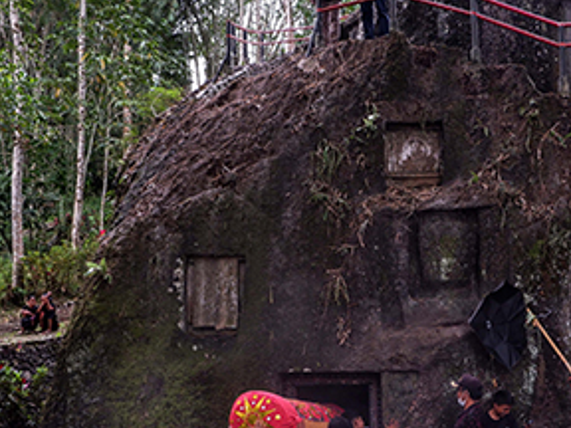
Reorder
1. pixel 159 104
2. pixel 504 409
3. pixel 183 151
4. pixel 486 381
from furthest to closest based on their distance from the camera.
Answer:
pixel 159 104 > pixel 183 151 > pixel 486 381 > pixel 504 409

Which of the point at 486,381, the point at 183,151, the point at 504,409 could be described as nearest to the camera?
the point at 504,409

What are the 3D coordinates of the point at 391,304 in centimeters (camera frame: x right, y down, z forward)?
(150, 127, 983)

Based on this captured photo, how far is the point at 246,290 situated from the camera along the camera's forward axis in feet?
32.5

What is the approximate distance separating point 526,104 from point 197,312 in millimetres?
5673

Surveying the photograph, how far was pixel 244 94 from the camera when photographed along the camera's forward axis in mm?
12035

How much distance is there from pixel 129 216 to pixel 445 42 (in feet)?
21.3

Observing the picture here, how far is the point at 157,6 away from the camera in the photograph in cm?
2758

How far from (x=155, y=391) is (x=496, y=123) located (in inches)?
242

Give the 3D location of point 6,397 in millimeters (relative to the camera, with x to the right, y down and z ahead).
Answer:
(-4936, 3332, 13361)

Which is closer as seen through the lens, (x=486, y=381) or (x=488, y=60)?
(x=486, y=381)

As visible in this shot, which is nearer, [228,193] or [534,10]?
[228,193]

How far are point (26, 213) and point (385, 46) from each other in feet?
58.0

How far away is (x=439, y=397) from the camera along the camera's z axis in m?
9.11

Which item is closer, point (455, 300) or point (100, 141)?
point (455, 300)

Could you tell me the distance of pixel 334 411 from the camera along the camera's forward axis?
910 centimetres

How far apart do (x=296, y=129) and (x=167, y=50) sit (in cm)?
1952

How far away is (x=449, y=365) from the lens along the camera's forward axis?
30.3 feet

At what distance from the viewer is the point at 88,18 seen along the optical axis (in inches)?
870

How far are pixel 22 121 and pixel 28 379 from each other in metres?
6.60

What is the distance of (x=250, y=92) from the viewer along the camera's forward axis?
12.0 meters

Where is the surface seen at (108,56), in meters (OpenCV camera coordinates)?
(-4.88, -4.37, 21.67)

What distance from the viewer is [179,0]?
28.9 meters
